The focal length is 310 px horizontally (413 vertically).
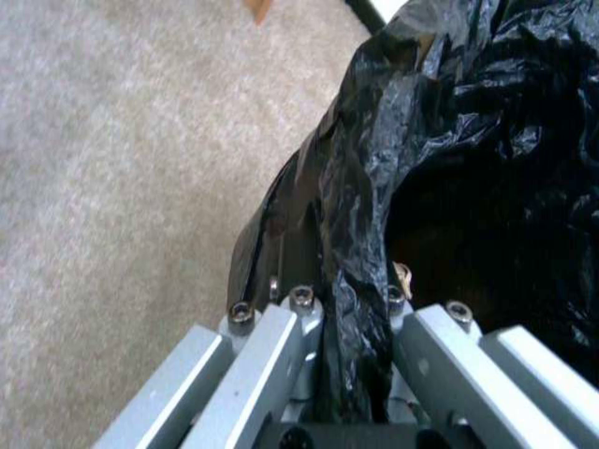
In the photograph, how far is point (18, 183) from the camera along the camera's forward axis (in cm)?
30.0

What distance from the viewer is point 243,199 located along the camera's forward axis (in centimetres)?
45.7

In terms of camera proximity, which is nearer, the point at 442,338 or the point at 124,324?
the point at 442,338

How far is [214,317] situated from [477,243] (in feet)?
0.965

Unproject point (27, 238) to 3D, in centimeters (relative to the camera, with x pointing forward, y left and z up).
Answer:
(29.2, 26.1, -1.1)

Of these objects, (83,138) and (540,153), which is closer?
(540,153)

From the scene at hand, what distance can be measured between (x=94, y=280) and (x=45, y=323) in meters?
0.048

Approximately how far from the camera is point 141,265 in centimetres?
34.6

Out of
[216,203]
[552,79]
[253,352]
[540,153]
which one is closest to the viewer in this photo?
[253,352]

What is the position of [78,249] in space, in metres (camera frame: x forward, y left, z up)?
(0.314, 0.228, -0.020)

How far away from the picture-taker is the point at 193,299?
0.372m

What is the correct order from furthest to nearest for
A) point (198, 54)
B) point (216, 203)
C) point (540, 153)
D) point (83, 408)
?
1. point (198, 54)
2. point (216, 203)
3. point (83, 408)
4. point (540, 153)

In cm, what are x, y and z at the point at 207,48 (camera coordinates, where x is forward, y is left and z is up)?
(49.2, 14.7, 21.2)

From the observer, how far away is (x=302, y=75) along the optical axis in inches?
24.84

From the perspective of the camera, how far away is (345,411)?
0.086 m

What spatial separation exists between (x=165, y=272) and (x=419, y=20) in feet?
1.095

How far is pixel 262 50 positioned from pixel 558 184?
0.503m

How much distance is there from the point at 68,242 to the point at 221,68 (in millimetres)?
300

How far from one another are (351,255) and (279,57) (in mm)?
567

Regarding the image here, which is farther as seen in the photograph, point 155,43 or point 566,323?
point 155,43

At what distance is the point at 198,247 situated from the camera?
0.393m

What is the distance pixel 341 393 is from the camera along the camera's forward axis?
0.086 m

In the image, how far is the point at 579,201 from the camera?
18.1cm
